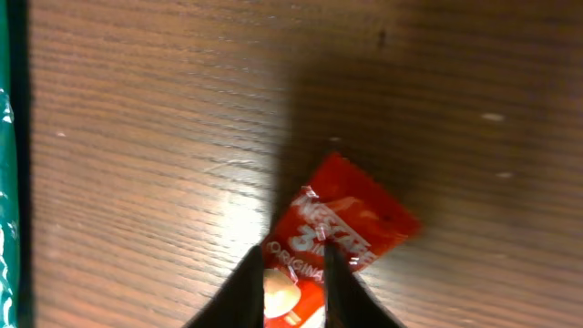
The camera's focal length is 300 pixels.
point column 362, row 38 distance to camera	3 inches
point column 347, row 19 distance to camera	3 inches
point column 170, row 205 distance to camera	4 inches
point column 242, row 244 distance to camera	4 inches
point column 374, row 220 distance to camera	3 inches
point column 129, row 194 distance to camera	4 inches
